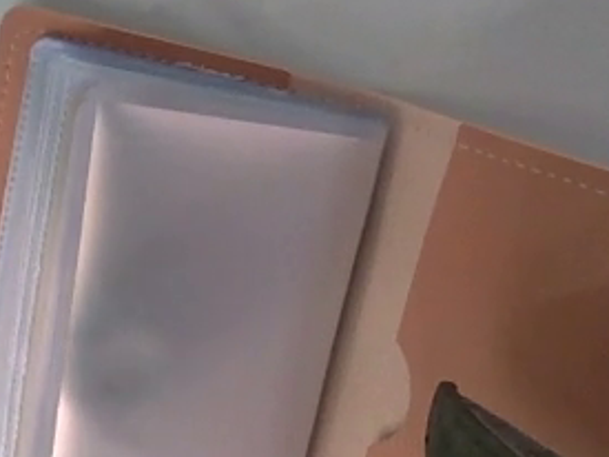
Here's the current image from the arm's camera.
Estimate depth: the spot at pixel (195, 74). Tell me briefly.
The distance between the lens and the spot at pixel (195, 74) is 18.6 centimeters.
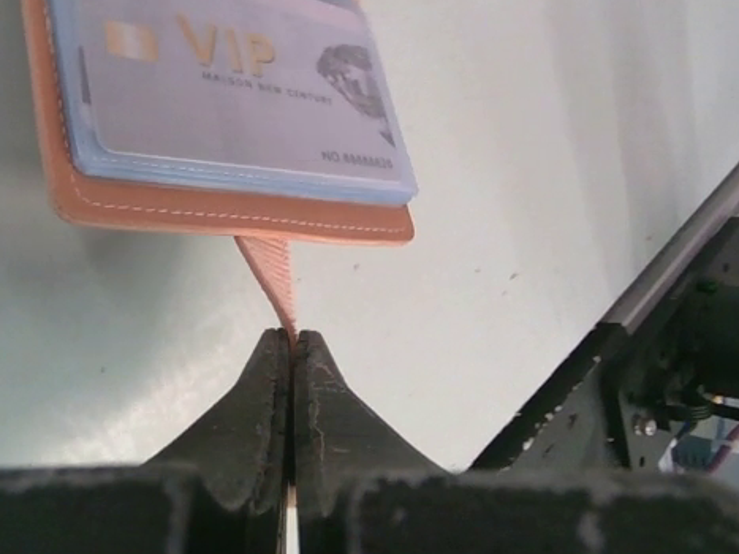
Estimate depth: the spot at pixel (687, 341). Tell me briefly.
The distance between the lens and the spot at pixel (687, 341) is 38.8 centimeters.
